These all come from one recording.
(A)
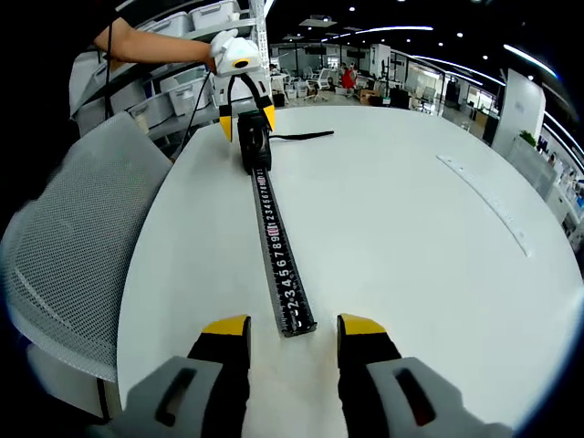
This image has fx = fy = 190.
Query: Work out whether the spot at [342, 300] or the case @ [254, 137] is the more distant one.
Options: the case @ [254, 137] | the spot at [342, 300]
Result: the case @ [254, 137]
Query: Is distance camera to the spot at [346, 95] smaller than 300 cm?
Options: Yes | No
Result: No
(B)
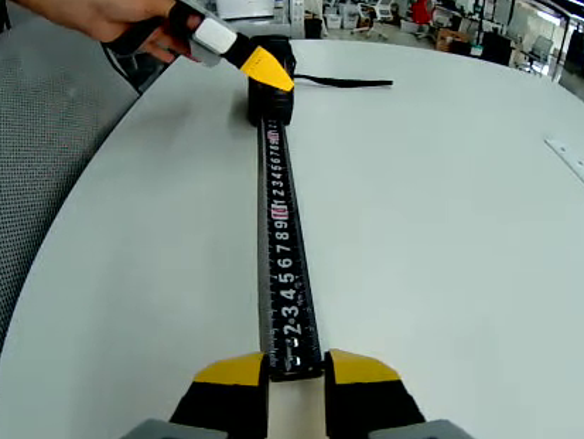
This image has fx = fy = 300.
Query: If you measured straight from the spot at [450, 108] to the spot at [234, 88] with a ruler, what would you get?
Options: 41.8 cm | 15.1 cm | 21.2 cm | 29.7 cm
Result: 29.7 cm
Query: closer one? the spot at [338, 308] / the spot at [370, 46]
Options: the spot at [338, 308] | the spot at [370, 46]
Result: the spot at [338, 308]
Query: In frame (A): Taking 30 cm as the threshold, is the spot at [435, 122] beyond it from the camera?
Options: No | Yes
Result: Yes
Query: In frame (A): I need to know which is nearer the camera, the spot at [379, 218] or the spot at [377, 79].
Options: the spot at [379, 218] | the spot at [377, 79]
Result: the spot at [379, 218]
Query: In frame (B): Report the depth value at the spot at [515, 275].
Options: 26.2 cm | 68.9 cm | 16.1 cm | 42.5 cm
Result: 16.1 cm
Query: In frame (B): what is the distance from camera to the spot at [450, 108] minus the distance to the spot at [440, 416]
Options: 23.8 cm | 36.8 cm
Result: 23.8 cm
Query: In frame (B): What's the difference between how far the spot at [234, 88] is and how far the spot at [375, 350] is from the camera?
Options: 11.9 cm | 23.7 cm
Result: 23.7 cm
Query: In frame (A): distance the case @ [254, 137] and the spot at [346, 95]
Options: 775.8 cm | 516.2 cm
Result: 516.2 cm
